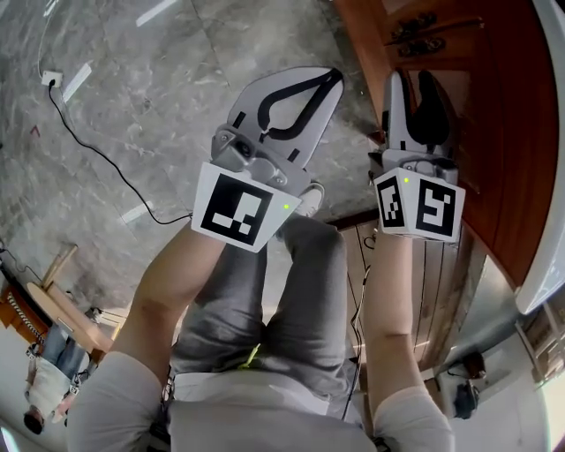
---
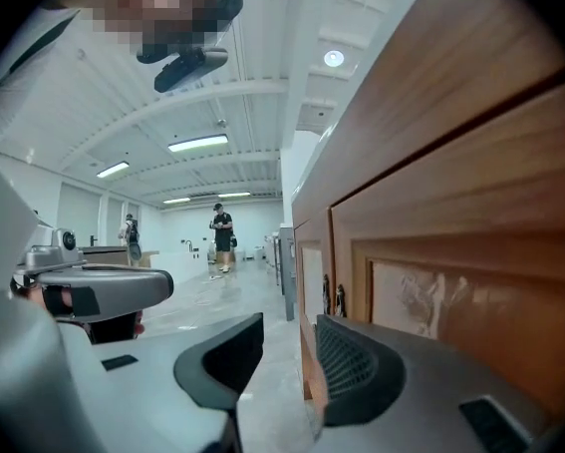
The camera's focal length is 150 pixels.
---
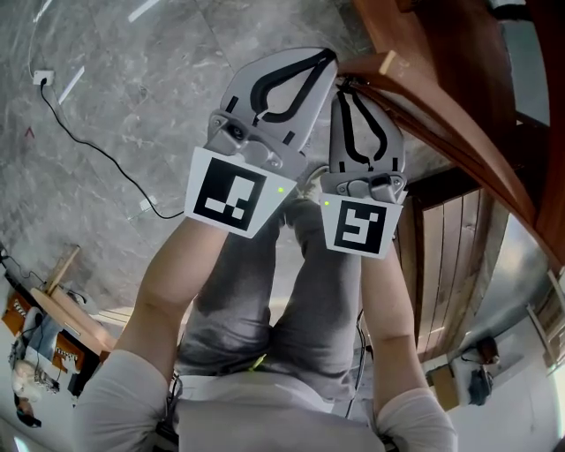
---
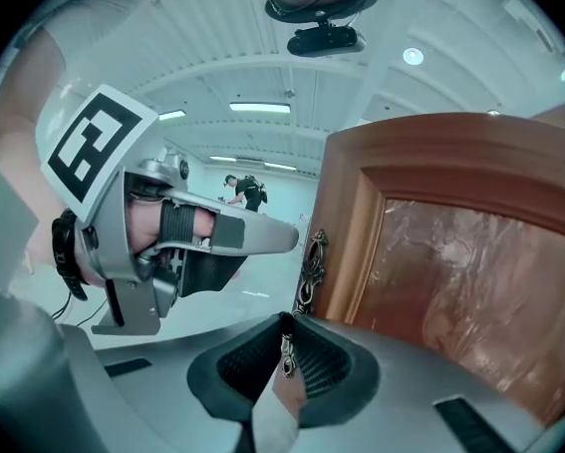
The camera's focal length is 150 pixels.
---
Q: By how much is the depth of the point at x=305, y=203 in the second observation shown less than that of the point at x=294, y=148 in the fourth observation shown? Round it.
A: 4.3 metres
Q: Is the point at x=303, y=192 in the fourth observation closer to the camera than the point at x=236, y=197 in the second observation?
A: Nope
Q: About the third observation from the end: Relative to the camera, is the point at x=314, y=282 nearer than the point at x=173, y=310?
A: Yep
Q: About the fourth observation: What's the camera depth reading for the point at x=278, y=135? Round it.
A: 4.0 metres
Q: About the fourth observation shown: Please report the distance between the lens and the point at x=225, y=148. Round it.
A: 5.3 metres
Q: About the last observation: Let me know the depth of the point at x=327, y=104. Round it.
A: 2.4 metres
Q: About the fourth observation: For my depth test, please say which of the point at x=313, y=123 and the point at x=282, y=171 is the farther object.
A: The point at x=282, y=171
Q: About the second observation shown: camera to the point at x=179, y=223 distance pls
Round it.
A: 5.2 metres
